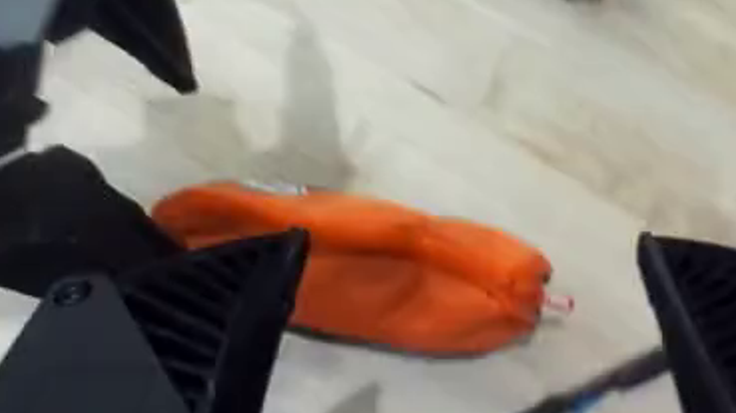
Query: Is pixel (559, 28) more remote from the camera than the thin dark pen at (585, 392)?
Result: Yes
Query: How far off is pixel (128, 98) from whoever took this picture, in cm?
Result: 51.8 cm
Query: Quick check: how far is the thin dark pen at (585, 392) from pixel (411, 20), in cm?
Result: 29.6 cm
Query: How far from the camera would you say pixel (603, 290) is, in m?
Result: 0.485 m
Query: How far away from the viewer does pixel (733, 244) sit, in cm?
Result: 49.9 cm
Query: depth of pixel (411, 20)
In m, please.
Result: 0.552 m
